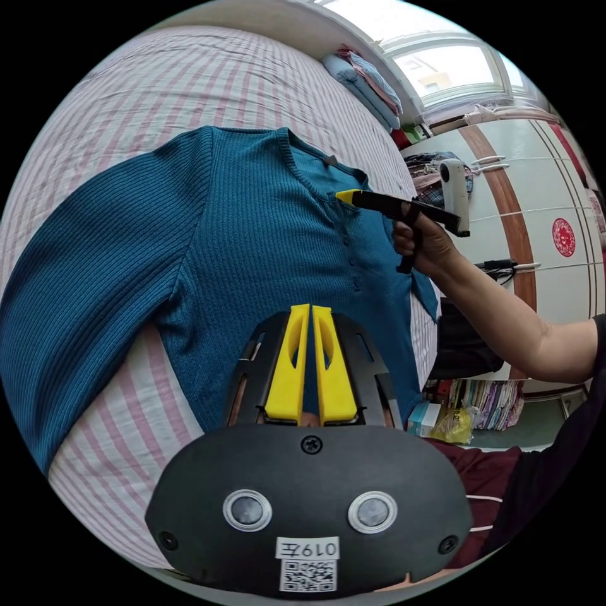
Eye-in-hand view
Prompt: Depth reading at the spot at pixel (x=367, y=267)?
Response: 31.7 centimeters

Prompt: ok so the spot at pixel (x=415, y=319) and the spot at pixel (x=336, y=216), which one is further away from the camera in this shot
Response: the spot at pixel (x=415, y=319)

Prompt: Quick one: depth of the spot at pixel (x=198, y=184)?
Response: 13.5 centimeters

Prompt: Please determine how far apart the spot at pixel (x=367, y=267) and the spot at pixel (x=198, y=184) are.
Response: 29.3 centimeters

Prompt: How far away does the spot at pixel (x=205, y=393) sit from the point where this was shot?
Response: 13.0 centimeters

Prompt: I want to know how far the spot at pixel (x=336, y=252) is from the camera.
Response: 25.8 centimeters

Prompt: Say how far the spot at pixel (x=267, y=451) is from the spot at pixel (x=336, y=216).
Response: 30.2 centimeters

